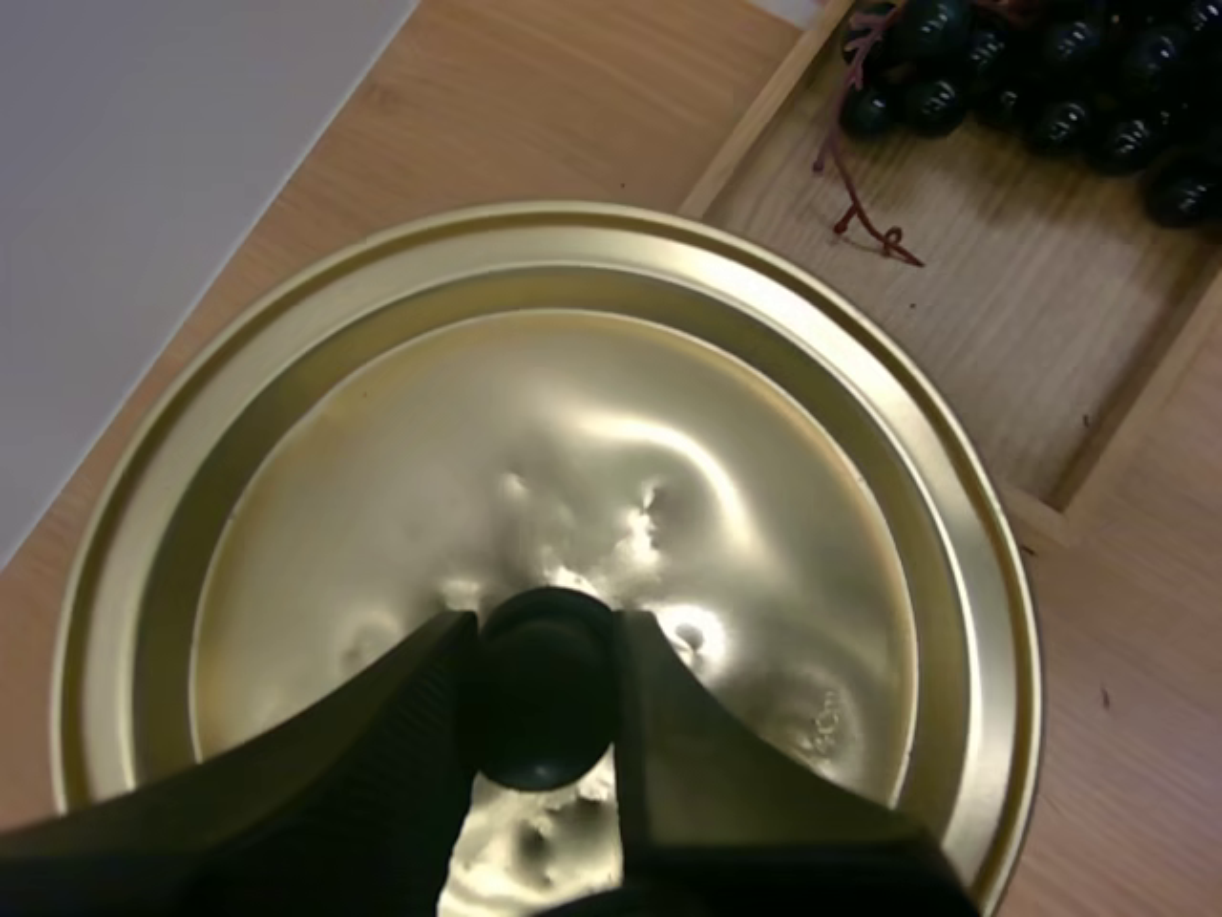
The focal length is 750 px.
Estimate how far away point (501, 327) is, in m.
0.14
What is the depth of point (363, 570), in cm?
14.1
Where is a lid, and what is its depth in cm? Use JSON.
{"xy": [596, 400], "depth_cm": 14.3}
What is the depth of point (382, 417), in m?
0.14
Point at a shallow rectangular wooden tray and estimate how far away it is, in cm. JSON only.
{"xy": [1058, 314], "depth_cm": 24.4}
